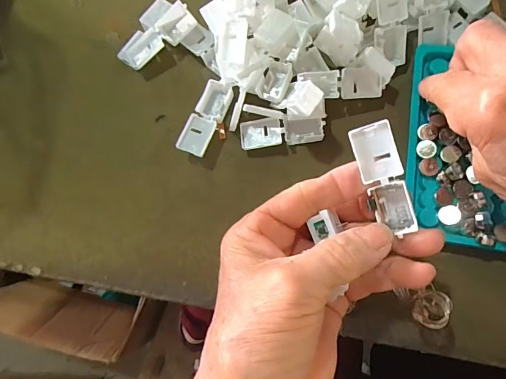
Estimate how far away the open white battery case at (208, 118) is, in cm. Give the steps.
Opposite edges: (224, 82), (187, 152)
Actual span ~ 5.5 cm
Apparent span = sqrt((224 - 187)**2 + (152 - 82)**2) = 79 px
Focal length ~ 370 px
Distance = focal length * actual span / apparent span = 370 * 5.5 / 79 = 25.8 cm
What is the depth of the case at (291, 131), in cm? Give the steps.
Opposite edges: (240, 135), (323, 126)
Actual span ~ 5.7 cm
Apparent span = sqrt((323 - 240)**2 + (135 - 126)**2) = 83 px
Distance = focal length * actual span / apparent span = 370 * 5.7 / 83 = 25.4 cm
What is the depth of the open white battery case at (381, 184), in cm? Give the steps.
Opposite edges: (367, 124), (401, 237)
Actual span ~ 5.8 cm
Apparent span = sqrt((401 - 367)**2 + (237 - 124)**2) = 118 px
Distance = focal length * actual span / apparent span = 370 * 5.8 / 118 = 18.2 cm
